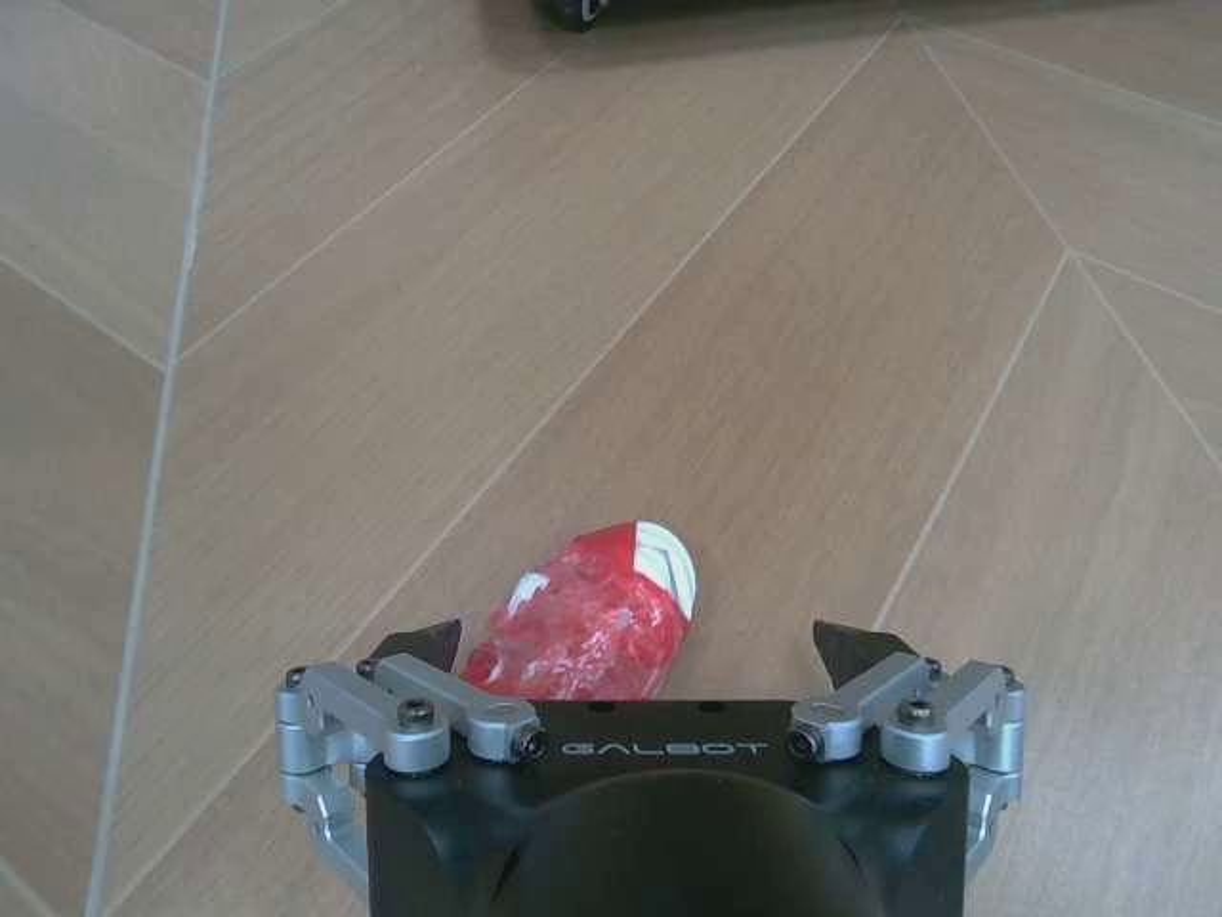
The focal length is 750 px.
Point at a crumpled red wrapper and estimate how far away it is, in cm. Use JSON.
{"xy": [577, 619], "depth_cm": 21.2}
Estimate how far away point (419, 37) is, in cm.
42.3
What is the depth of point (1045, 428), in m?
0.290
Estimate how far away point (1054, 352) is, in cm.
30.9
